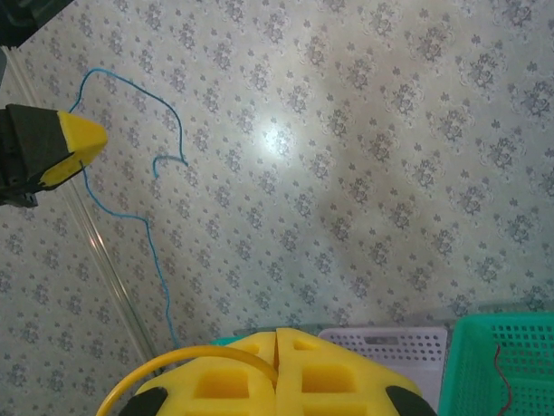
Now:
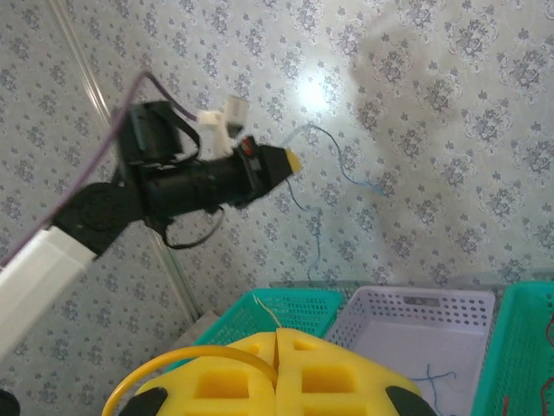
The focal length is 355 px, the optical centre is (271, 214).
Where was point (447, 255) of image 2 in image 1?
[401, 293]
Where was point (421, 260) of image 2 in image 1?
[378, 300]
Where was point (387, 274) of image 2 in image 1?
[348, 315]
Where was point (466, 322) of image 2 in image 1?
[424, 358]
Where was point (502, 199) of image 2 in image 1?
[444, 239]
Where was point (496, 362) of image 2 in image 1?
[450, 397]
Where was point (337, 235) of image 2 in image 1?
[297, 279]
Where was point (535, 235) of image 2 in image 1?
[476, 270]
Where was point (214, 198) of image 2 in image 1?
moved
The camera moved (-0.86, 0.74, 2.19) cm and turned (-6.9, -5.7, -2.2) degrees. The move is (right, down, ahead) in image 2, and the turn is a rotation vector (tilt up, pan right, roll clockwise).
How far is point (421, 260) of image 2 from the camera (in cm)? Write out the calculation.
Same point in image 1: (378, 300)
Lens distortion: small
Without the rotation = (378, 300) rotated by (6.9, 5.7, 2.2) degrees = (412, 263)
Disparity in x = 412 - 421 = -9 px, too small to triangulate
Estimated depth ≈ 68.1 cm
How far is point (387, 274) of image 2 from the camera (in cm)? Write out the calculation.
Same point in image 1: (348, 315)
Lens distortion: small
Without the rotation = (348, 315) rotated by (6.9, 5.7, 2.2) degrees = (380, 276)
Disparity in x = 380 - 387 = -7 px, too small to triangulate
Estimated depth ≈ 73.0 cm
